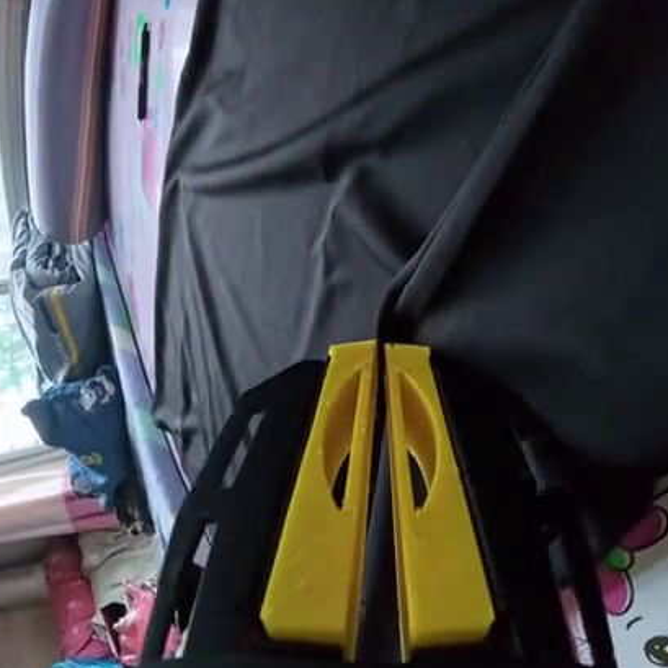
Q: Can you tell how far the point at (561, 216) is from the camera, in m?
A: 0.111 m.
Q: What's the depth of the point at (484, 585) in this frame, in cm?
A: 6.1 cm.
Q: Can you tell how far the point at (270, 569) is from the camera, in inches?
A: 2.6 in.
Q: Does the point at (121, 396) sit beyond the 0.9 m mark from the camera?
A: Yes.
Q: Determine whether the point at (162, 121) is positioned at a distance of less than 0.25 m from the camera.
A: No.
